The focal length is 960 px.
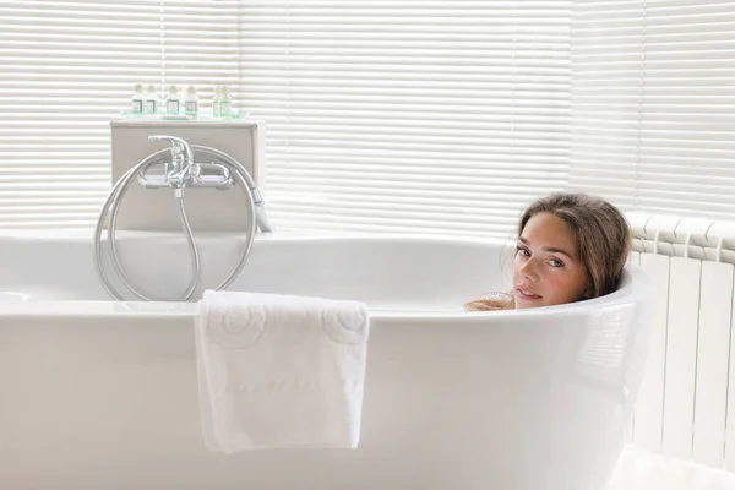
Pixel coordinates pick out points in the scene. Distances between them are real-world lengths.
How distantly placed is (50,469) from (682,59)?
202cm

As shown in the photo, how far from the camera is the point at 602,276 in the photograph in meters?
2.12

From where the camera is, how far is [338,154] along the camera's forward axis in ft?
11.3

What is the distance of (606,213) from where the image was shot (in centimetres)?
214

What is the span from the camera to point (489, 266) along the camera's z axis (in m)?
2.72

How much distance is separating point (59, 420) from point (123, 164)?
3.98 feet

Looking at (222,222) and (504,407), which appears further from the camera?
(222,222)

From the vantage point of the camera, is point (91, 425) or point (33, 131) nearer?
point (91, 425)

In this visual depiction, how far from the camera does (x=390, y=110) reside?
11.1 ft

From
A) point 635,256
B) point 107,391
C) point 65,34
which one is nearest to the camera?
point 107,391

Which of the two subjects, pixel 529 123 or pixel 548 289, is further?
pixel 529 123

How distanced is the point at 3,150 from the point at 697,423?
244 centimetres

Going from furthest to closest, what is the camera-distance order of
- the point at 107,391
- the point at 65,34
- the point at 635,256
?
1. the point at 65,34
2. the point at 635,256
3. the point at 107,391

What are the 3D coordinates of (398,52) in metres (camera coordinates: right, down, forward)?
(0.11, -0.67, 3.35)

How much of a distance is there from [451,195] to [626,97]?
0.69 m

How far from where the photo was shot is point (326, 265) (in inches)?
111

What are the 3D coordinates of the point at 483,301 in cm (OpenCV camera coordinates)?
(28, 14, 237)

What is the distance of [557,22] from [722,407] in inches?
52.2

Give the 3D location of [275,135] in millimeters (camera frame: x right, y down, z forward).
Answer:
(-335, -397, 3494)

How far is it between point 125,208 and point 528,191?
4.30 feet

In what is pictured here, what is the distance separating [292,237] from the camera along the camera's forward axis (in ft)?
9.25

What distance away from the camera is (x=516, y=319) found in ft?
5.88

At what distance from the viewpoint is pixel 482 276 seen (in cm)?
274
